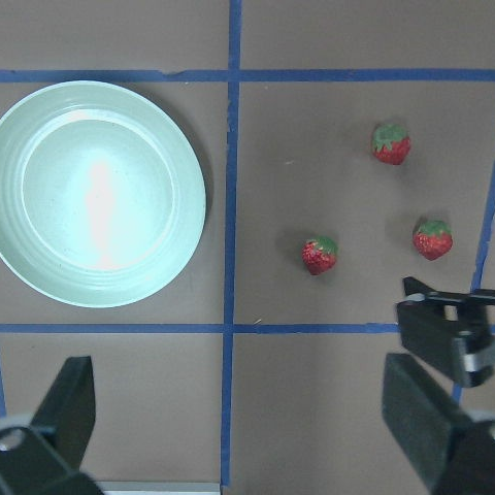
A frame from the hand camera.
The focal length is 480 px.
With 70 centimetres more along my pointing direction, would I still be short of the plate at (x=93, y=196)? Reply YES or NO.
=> NO
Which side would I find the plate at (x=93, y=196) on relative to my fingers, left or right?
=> Left
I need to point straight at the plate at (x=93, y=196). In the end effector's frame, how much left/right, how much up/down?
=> Left: 11.7 centimetres; up: 2.5 centimetres
